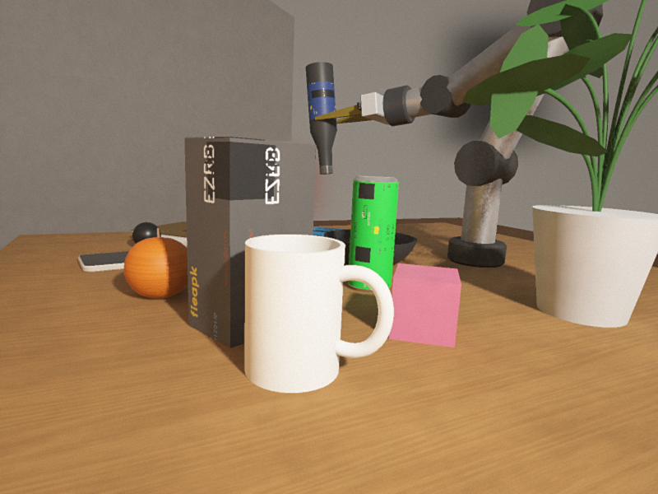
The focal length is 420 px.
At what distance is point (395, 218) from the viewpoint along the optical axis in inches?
19.36

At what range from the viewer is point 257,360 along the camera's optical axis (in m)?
0.278

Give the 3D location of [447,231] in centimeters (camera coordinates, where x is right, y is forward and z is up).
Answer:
(28.0, 100.1, 3.6)

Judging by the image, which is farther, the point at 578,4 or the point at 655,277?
the point at 655,277

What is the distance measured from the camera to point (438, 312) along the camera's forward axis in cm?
35.3

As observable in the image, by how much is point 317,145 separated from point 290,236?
0.644m

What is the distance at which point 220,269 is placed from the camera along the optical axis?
1.085ft

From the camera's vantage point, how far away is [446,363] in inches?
12.82

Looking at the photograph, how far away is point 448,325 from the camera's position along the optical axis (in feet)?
1.157

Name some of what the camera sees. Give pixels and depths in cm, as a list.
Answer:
- mug [303,311]: 26.5 cm
- bottle [321,107]: 89.9 cm
- ball [145,231]: 65.8 cm
- can [373,226]: 47.8 cm

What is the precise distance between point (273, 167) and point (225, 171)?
0.137ft

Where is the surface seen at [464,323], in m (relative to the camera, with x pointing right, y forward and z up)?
(0.132, 0.412, -0.074)

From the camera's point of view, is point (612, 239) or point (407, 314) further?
point (612, 239)

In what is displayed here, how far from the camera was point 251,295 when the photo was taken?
0.275 meters

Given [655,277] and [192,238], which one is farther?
[655,277]

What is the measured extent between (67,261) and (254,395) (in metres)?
0.447

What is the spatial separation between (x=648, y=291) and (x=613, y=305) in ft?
0.681

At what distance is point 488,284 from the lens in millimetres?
555
